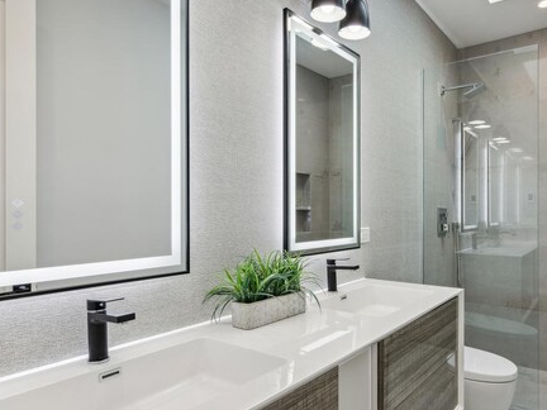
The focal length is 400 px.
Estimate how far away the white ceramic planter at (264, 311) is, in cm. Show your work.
Edge pixels: (231, 318), (306, 305)
Physical size ~ 24.5 cm
Size in pixels = sqrt((306 - 231)**2 + (318 - 305)**2) = 76 px
Depth = focal length * physical size / size in pixels = 400 * 24.5 / 76 = 128.9 cm
